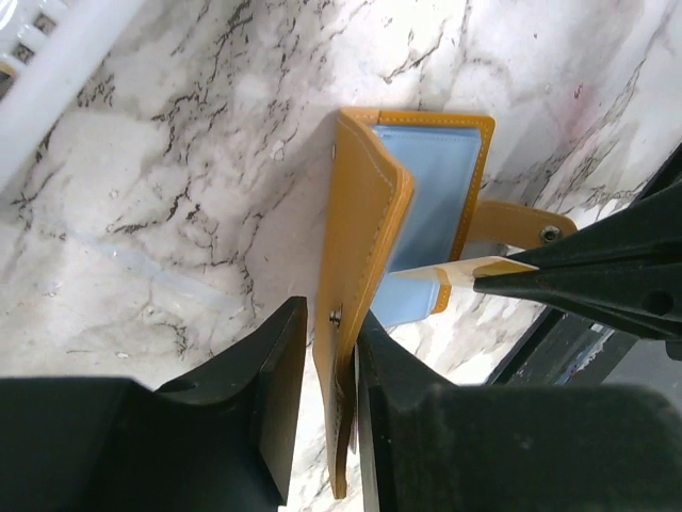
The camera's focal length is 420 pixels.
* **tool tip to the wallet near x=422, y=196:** 68mm
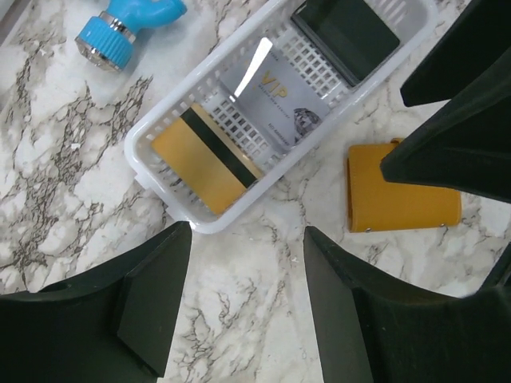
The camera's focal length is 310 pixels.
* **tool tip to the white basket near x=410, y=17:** 267mm
